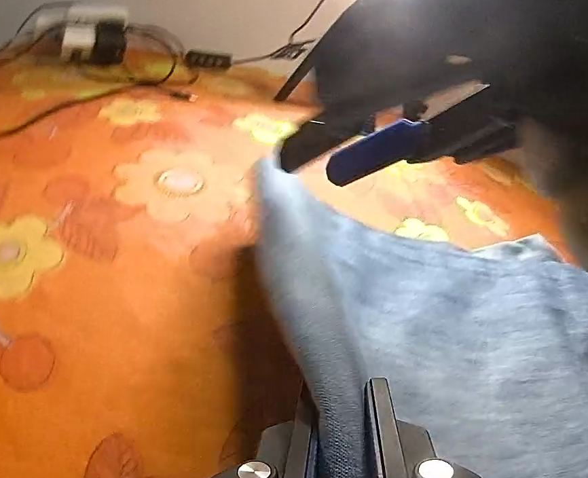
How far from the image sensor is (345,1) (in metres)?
0.531

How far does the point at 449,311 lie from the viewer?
0.229 metres

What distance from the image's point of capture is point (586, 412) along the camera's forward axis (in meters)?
0.182

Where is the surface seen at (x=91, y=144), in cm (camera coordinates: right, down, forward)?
(-16.0, -7.6, 29.7)

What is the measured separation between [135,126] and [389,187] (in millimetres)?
246

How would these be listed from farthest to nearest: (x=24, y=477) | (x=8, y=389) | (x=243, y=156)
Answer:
1. (x=243, y=156)
2. (x=8, y=389)
3. (x=24, y=477)

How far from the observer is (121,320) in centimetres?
17.9

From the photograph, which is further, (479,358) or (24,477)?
(479,358)

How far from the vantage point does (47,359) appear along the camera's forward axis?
5.90 inches

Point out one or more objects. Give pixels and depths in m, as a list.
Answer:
- orange flowered tablecloth [13,240]: 0.196 m

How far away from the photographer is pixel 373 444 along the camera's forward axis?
0.084 metres

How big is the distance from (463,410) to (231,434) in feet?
0.351

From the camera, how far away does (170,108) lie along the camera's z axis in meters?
0.391

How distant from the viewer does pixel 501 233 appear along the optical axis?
0.418 metres

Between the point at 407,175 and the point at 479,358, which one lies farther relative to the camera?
the point at 407,175

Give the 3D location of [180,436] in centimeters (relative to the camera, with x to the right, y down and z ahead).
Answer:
(-4.5, 7.4, 14.4)

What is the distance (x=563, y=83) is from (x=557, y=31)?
18 mm

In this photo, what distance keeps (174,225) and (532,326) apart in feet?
0.761
